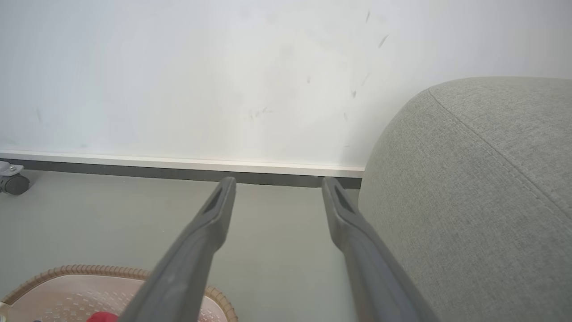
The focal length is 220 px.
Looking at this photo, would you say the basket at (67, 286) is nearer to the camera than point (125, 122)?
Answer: Yes.
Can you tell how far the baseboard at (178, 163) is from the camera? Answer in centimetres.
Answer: That's 54.3 cm.
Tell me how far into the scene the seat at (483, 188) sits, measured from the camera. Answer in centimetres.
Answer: About 15.5 cm from the camera.
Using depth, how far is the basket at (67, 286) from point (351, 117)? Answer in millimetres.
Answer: About 522 mm apart.
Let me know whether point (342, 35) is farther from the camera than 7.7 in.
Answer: Yes.
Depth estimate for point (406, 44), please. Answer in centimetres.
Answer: 34.3 cm or so.
